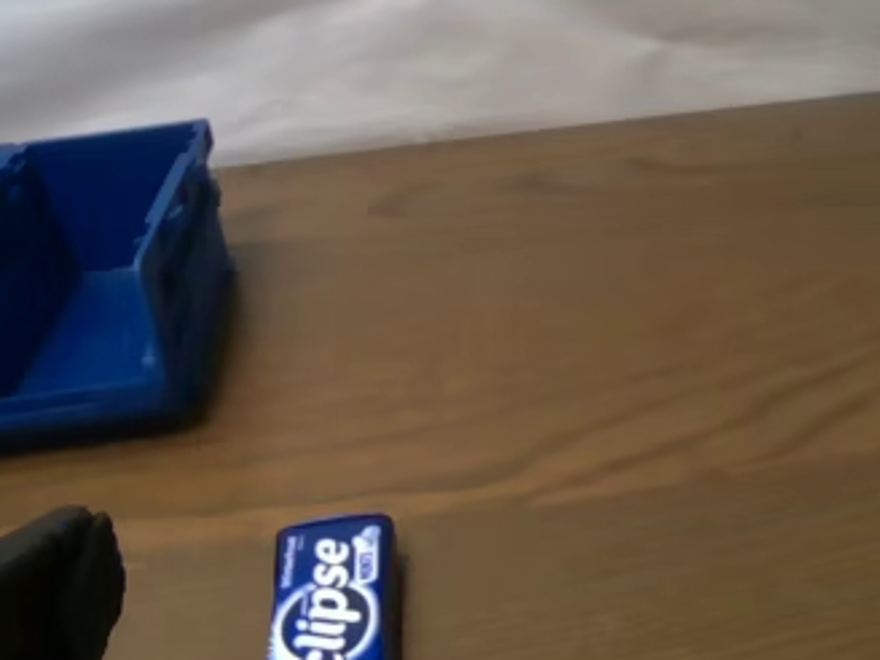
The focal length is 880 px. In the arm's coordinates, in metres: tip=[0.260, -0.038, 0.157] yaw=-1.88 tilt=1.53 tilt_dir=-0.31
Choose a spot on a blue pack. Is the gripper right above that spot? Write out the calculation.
Blue pack: pixel (325, 621)
Spot straight below the gripper: below the image
Error right in the image ≈ -0.074 m
Error up in the image ≈ 0.096 m
Image right, in the arm's axes = (cos(yaw), sin(yaw)) = (cos(-1.88), sin(-1.88)) = (-0.304, -0.953)
Image up, in the arm's axes = (-sin(yaw), cos(yaw)) = (0.953, -0.304)
Move = error right · image right + error up · image up = -0.074 · (-0.304, -0.953) + 0.096 · (0.953, -0.304) = (0.114, 0.041) m
Target = tip + move = (0.260, -0.038) + (0.114, 0.041) = (0.374, 0.003) m
Distance to move = √(0.114² + 0.041²) = 0.121 m
Lined up (within 0.02 m)? 0.121 ≥ 0.02, so no
